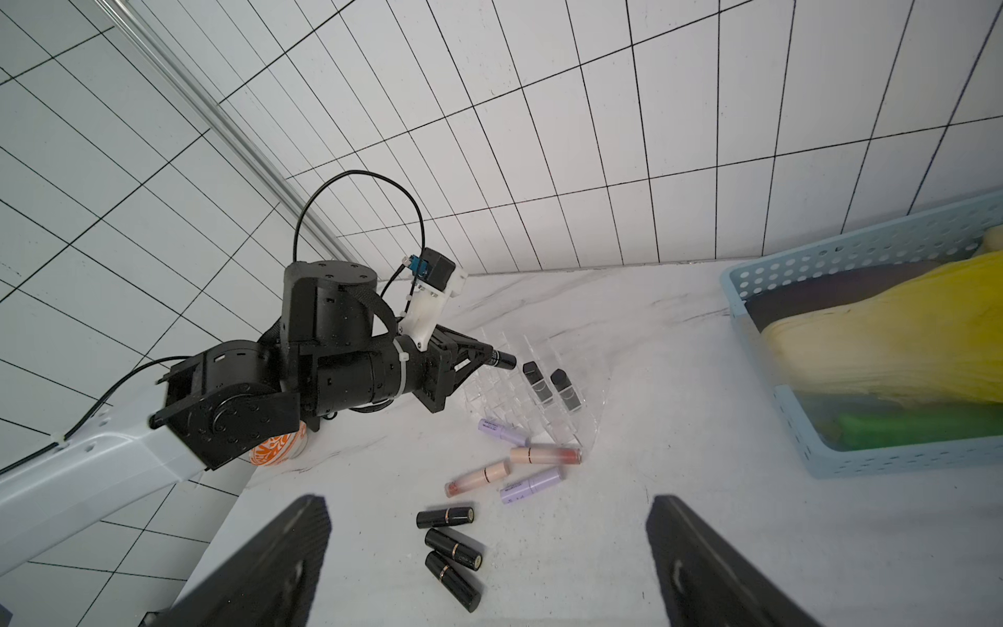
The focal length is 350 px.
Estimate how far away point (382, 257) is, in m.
0.88
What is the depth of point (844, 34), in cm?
32.0
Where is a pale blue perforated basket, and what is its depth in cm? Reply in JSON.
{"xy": [823, 257], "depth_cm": 39.1}
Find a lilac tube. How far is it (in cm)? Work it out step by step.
Position in the image: (548, 477)
Endpoints: (501, 498), (559, 473)
Span in pixels = √((559 - 501)² + (498 - 473)²) = 63 px
Actual span ≈ 8.0 cm
Depth = focal length × actual span / span in pixels = 350 × 8.0 / 63 = 44.4 cm
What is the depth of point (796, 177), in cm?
41.7
